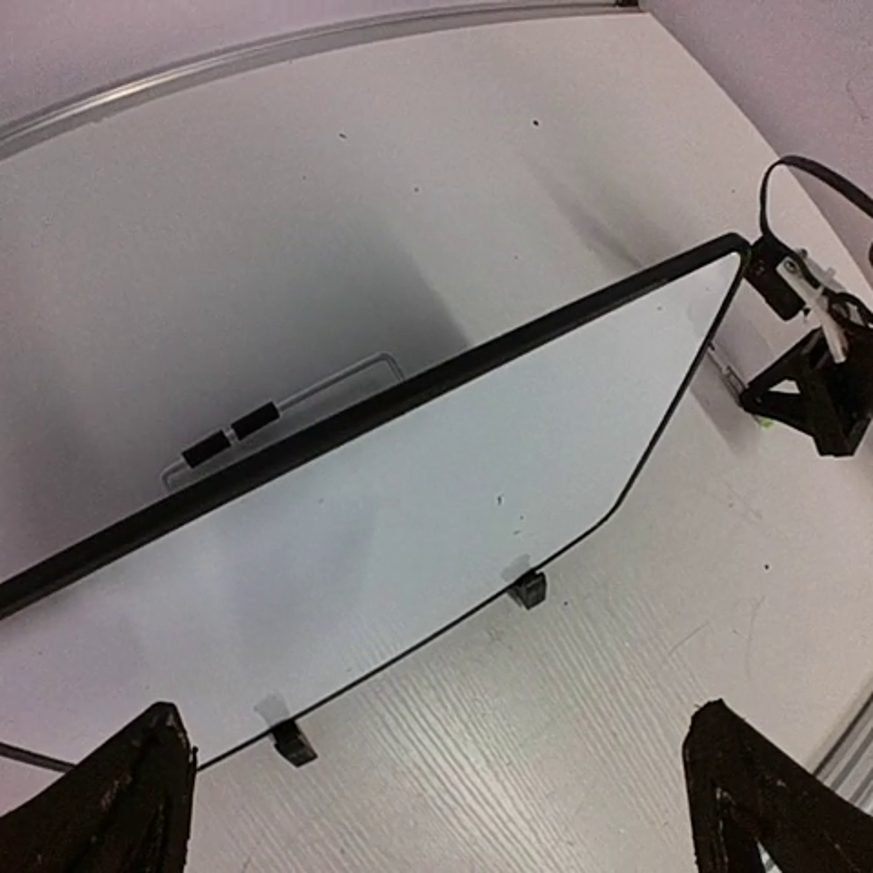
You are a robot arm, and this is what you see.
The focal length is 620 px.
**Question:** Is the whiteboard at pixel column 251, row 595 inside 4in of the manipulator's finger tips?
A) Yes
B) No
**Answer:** A

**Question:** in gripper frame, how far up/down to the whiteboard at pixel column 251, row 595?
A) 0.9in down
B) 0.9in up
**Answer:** A

